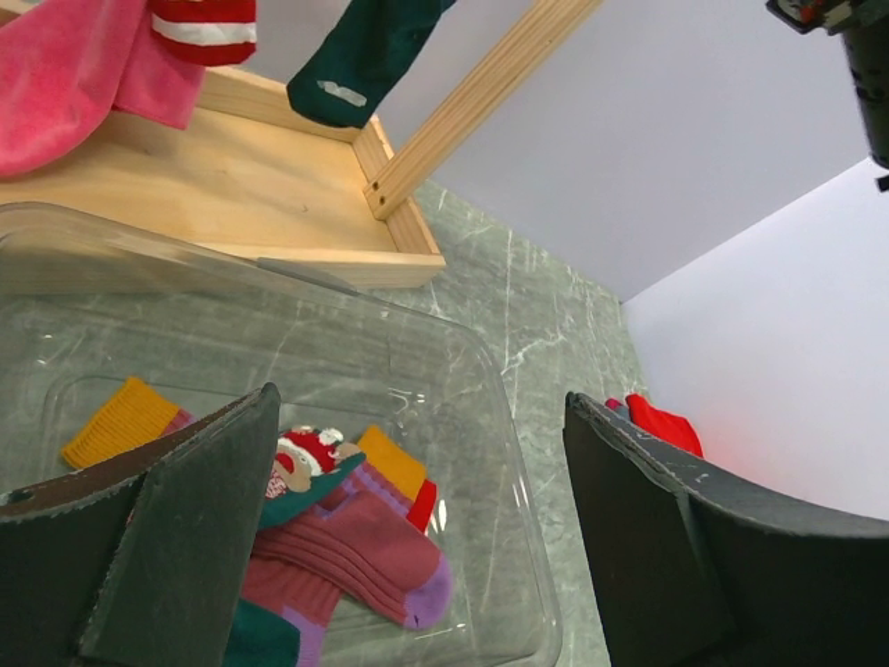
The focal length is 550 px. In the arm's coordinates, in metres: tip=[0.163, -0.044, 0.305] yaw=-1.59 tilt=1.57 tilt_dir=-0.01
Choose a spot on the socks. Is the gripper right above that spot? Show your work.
Socks: at (356, 550)
Spot straight below the gripper: (100, 600)
Gap right in the picture: about 0.152 m
Gap up in the picture: about 0.057 m
Picture right, in the arm's axes = (cos(yaw), sin(yaw)) = (cos(-1.59), sin(-1.59)) = (-0.019, -1.000)
Picture up, in the arm's axes = (-sin(yaw), cos(yaw)) = (1.000, -0.019)
Move = gap right * picture right + gap up * picture up = 0.152 * (-0.019, -1.000) + 0.057 * (1.000, -0.019) = (0.054, -0.153) m
New position = tip + move = (0.163, -0.044) + (0.054, -0.153) = (0.217, -0.197) m
Distance to move = sqrt(0.054^2 + (-0.153)^2) = 0.162 m
Lined up (within 0.02 m)? 0.162 >= 0.02, so no
